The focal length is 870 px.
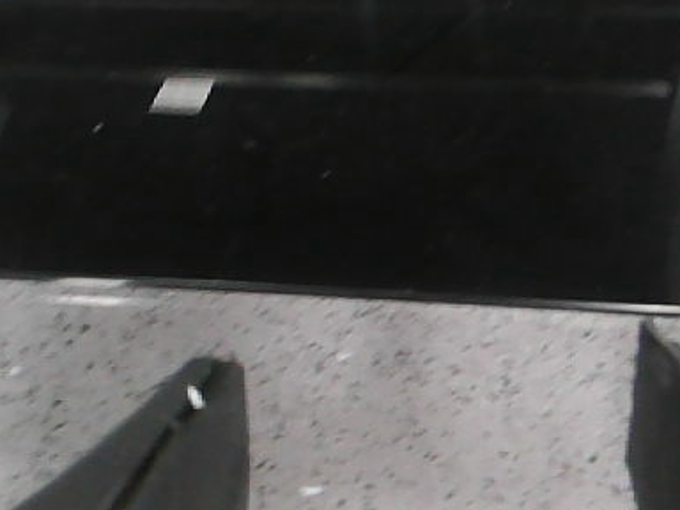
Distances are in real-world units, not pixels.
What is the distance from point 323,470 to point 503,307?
0.070 meters

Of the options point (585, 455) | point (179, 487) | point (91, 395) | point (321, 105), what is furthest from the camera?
point (321, 105)

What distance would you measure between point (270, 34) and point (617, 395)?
17.8 cm

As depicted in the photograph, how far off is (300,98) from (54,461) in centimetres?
13.7

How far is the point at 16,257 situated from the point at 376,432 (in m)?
0.129

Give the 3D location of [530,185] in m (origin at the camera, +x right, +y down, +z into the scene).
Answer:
(0.061, -0.022, 0.275)

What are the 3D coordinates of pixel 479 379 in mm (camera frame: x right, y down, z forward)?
(40, 36, 252)

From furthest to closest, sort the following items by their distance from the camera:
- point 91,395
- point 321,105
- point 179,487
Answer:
point 321,105 → point 91,395 → point 179,487

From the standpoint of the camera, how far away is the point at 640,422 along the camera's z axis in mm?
109

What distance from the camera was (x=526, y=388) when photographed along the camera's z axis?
249 mm

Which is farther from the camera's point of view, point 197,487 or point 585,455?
point 585,455

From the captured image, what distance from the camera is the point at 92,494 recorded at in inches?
3.35

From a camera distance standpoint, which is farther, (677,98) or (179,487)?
(677,98)

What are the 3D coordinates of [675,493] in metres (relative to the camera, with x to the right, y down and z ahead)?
(0.038, 0.027, 0.098)

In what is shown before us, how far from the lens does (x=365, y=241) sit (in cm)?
27.4

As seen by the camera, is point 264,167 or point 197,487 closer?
point 197,487

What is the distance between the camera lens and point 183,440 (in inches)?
3.74

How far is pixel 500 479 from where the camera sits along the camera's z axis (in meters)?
0.239

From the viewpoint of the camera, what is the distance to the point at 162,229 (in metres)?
0.287

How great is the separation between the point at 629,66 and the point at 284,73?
0.122 metres

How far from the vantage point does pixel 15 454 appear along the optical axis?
0.863 feet

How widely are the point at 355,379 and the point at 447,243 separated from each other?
0.050 meters

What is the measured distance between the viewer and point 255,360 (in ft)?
0.874
